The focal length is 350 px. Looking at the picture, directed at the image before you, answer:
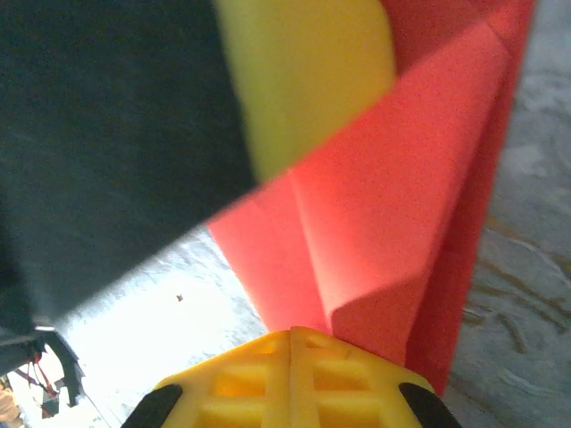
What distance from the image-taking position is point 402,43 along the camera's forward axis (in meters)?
0.063

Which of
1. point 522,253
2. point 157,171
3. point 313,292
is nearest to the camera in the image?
point 157,171

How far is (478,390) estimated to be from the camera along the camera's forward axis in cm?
7.6

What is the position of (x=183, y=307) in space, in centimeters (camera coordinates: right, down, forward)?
(-4.6, 4.1, 15.4)

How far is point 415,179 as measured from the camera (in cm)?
7.1

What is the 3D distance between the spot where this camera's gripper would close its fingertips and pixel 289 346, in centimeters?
1.6

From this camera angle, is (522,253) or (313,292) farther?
(313,292)

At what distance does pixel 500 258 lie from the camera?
0.066 meters

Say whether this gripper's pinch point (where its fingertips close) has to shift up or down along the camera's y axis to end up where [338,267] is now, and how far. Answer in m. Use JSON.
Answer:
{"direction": "up", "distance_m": 0.022}

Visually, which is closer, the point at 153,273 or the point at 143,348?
the point at 153,273

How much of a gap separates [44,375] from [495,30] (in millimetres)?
470

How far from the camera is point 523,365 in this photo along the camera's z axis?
0.069 metres

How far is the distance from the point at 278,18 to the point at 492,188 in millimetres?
49

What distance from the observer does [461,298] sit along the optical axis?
0.073 metres

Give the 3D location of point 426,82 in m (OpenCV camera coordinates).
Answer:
(0.026, -0.024, 0.064)

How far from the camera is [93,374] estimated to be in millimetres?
288

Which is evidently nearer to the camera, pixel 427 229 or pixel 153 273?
pixel 427 229

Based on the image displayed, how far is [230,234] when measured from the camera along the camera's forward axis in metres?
0.117

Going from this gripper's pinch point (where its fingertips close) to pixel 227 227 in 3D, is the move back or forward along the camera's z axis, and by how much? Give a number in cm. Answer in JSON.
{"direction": "forward", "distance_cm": 2.4}

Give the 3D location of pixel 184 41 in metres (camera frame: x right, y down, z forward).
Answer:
(-0.012, -0.020, 0.040)

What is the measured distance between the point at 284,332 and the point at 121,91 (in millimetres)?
67

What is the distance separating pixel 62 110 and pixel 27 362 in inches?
17.59

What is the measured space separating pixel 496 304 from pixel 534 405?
22mm

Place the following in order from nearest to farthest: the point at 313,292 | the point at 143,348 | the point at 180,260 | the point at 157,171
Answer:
the point at 157,171
the point at 313,292
the point at 180,260
the point at 143,348

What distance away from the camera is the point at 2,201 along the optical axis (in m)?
0.041

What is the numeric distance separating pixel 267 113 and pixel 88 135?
0.069 feet

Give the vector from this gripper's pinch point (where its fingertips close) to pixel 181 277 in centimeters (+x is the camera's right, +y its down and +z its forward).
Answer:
(-4.5, -0.9, 5.4)
